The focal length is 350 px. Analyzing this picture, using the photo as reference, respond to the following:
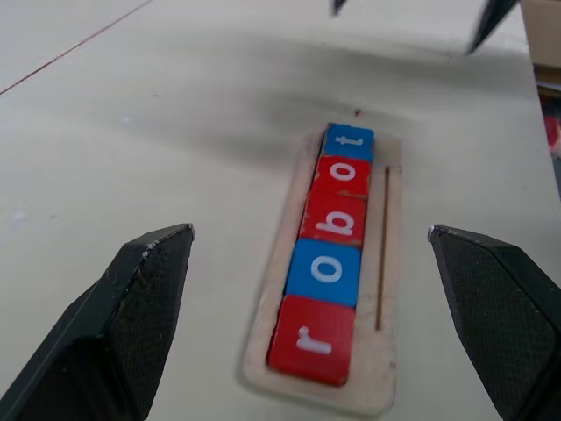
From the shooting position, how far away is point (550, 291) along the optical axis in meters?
0.064

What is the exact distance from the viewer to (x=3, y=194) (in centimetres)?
19.1

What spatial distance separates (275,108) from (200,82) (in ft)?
0.223

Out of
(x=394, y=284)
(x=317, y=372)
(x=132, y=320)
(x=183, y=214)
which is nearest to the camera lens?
(x=132, y=320)

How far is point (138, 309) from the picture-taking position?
6.7 centimetres

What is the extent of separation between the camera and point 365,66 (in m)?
0.299

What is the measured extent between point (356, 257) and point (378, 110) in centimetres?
14.1

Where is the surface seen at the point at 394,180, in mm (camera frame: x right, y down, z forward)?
(68, -19, 206)

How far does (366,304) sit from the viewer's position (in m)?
0.151

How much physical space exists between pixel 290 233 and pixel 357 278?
0.043 m

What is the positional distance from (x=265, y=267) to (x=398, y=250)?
6.7 centimetres

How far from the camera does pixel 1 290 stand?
154mm

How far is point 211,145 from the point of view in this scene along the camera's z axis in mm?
225

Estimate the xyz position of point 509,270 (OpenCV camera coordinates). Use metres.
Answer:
(0.046, 0.012, 0.069)

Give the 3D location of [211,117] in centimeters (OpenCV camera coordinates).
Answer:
(-4.9, -6.8, 24.4)

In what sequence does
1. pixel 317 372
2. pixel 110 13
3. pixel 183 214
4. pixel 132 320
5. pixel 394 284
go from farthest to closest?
pixel 110 13 > pixel 183 214 > pixel 394 284 > pixel 317 372 > pixel 132 320

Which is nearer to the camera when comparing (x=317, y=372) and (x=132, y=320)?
(x=132, y=320)

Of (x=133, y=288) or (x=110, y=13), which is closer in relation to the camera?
(x=133, y=288)

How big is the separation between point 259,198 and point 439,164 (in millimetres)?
116

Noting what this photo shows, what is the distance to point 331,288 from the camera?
0.490 ft

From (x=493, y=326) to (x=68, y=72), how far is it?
0.326m

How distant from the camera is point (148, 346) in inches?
2.76

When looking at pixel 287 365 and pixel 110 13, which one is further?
pixel 110 13
